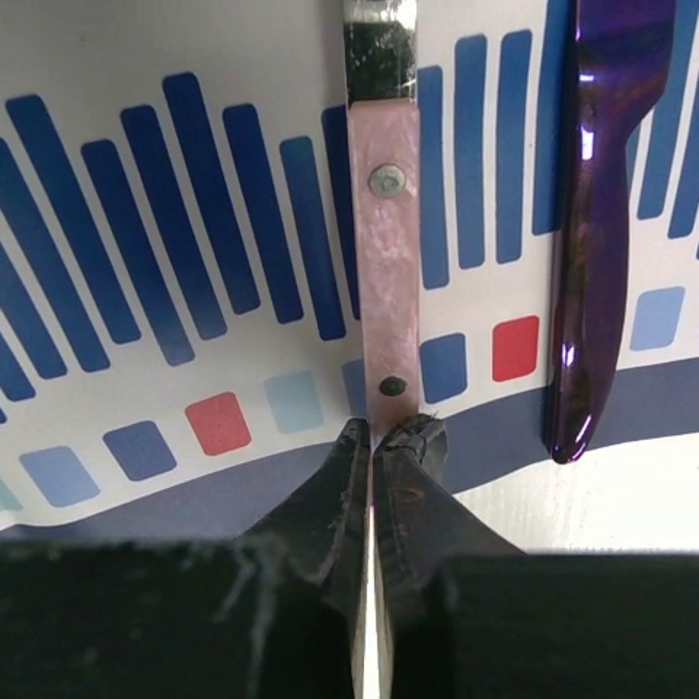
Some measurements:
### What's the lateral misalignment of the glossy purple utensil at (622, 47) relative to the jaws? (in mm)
right 45

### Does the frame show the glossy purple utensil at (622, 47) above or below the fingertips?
above

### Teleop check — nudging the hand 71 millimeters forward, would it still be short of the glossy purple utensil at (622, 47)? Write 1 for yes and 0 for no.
0

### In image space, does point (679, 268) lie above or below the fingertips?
above

